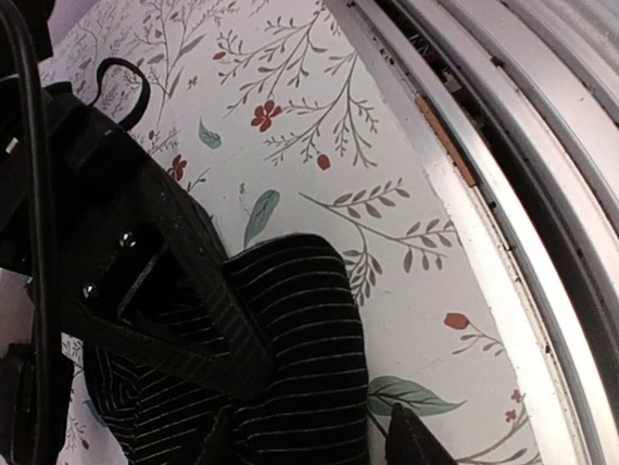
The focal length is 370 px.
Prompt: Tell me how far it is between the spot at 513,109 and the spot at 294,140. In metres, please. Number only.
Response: 0.100

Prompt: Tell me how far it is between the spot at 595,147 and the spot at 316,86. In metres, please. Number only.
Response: 0.133

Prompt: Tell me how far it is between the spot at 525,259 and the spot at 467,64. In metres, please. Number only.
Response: 0.093

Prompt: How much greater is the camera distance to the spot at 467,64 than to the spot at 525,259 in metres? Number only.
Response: 0.035

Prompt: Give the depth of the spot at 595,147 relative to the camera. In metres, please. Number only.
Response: 0.111

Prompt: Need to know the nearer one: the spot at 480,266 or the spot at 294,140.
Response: spot at 480,266

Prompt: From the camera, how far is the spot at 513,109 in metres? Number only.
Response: 0.131

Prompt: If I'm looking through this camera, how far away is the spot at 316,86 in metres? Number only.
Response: 0.179

